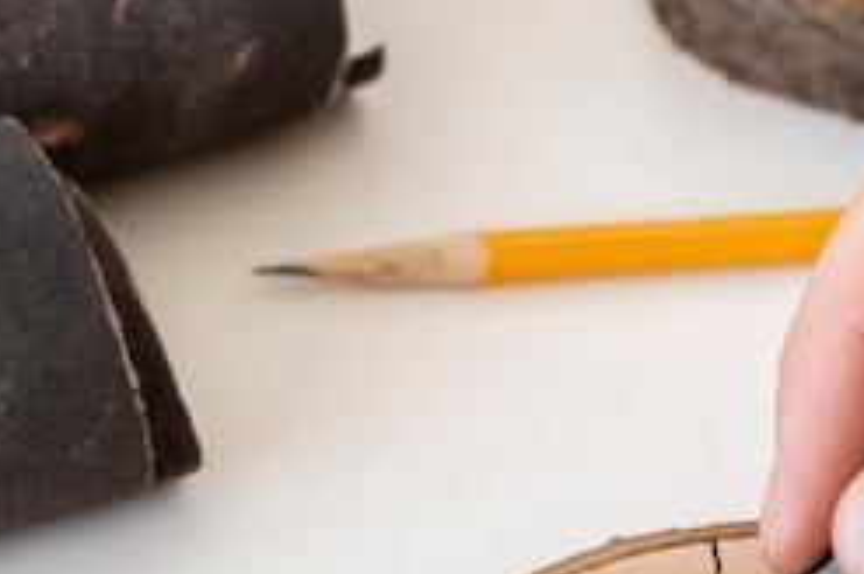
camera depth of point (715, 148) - 65.6 cm.
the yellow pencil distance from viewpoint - 62.7 cm.
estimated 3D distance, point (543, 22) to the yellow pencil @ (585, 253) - 7.3 cm.
